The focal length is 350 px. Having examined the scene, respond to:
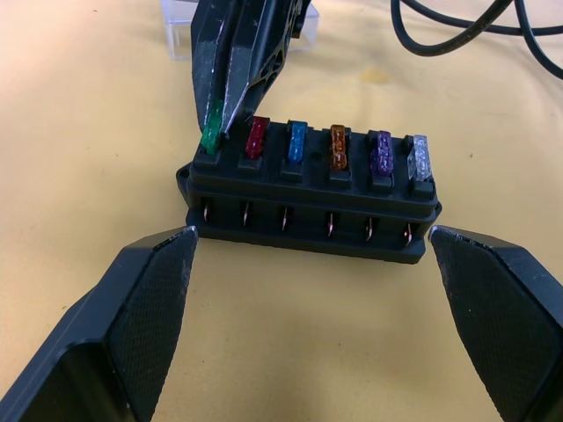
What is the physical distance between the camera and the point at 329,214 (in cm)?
13.1

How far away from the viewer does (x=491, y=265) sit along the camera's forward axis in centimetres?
7.4

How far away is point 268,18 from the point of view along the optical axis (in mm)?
126

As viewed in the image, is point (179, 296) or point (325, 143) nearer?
point (179, 296)

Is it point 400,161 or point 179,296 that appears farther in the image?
point 400,161

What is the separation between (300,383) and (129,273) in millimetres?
74

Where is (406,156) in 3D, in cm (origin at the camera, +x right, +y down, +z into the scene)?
(5.1, -2.1, 13.9)

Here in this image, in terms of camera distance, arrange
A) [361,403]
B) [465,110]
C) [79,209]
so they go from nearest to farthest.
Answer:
[361,403], [79,209], [465,110]

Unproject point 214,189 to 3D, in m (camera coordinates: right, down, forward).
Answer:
(-0.024, -0.007, 0.126)

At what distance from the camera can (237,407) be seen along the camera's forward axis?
10.8 cm

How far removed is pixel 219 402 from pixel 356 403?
0.143 ft

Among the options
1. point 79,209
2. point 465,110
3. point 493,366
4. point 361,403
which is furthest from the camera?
point 465,110

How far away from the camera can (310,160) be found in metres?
0.13

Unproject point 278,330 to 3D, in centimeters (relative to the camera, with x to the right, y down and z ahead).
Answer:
(-0.1, 4.3, 12.4)

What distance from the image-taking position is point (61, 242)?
0.14 m

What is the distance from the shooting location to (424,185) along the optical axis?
125 millimetres

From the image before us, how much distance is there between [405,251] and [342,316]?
0.04 meters

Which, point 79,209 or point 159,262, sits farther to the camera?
point 79,209

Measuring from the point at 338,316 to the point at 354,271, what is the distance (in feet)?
0.07

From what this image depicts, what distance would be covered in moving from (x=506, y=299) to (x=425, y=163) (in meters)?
0.07

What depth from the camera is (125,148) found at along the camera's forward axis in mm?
169

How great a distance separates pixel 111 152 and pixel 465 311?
160 mm

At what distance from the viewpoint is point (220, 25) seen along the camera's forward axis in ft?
0.41
